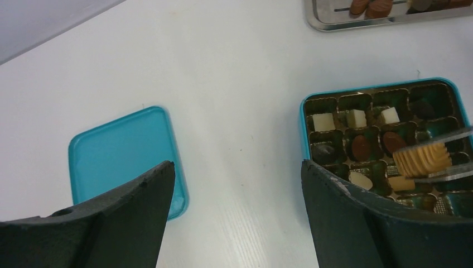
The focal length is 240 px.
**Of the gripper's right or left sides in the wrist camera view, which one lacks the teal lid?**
right

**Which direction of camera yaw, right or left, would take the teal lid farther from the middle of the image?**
right

